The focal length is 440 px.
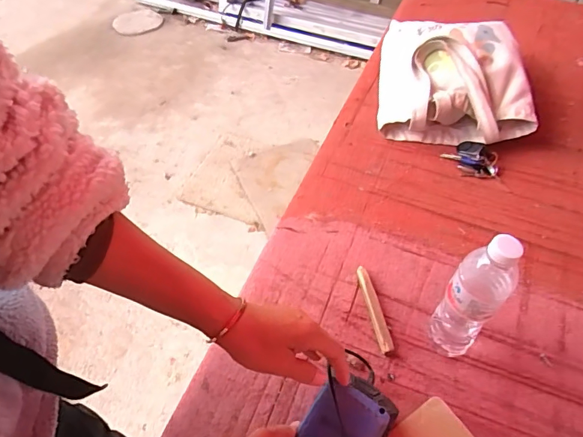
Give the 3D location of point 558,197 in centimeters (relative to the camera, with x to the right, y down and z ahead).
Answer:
(47.2, -3.8, 77.7)

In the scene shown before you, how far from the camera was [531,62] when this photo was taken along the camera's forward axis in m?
0.986

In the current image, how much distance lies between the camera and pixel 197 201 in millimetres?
1734

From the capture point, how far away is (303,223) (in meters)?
0.752

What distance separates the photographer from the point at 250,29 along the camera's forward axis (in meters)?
2.480

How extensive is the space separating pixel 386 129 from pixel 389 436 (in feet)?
1.841

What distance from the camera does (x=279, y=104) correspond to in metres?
2.113

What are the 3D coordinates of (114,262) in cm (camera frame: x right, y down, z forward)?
(-14.9, 3.7, 37.0)

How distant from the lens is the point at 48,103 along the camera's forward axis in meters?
0.327

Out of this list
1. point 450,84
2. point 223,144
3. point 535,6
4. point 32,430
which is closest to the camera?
point 32,430

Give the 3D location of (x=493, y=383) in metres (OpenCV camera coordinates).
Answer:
(0.271, 0.220, 0.587)

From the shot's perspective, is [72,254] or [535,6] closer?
[72,254]

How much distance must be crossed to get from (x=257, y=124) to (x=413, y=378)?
63.18 inches

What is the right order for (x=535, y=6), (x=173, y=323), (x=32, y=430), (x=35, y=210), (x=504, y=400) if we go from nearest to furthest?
(x=35, y=210) → (x=32, y=430) → (x=504, y=400) → (x=535, y=6) → (x=173, y=323)

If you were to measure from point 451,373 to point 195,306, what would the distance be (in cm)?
39.3

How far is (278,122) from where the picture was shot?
204.4 cm

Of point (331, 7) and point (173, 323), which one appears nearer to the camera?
point (173, 323)

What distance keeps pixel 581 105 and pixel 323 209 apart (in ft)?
2.001

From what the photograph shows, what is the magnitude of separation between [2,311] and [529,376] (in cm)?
63.1

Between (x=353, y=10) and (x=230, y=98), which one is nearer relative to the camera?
(x=230, y=98)

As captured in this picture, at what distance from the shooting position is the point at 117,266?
37.1 cm

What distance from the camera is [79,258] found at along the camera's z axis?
349mm

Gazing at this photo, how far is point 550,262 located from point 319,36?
2.020m
